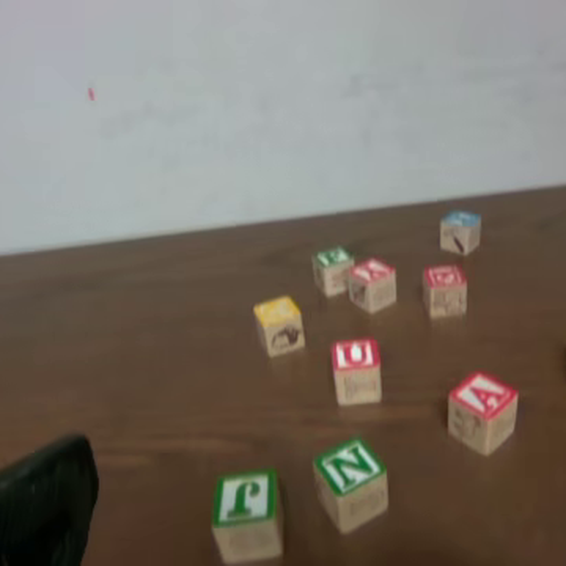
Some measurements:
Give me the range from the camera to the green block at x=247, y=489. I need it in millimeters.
254 mm
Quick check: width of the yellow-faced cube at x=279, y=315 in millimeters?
33 mm
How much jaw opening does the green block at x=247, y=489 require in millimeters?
30 mm
